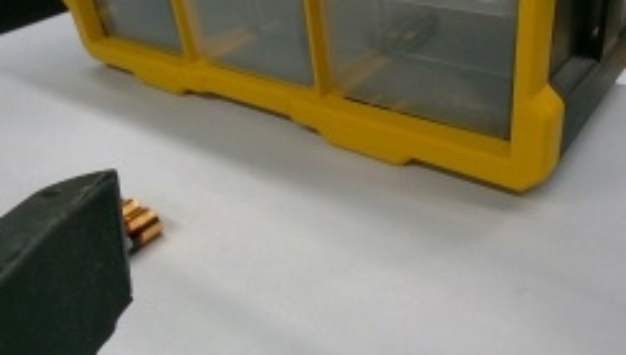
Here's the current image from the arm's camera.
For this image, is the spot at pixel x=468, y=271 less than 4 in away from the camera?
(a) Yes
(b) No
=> (b) No
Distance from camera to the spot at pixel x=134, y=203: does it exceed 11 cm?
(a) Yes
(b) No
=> (a) Yes
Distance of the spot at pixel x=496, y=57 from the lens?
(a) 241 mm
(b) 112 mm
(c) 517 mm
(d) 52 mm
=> (a) 241 mm
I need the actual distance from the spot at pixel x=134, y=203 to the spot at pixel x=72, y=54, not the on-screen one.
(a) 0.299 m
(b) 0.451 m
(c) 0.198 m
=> (a) 0.299 m
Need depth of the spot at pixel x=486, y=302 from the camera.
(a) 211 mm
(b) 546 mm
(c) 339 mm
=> (a) 211 mm
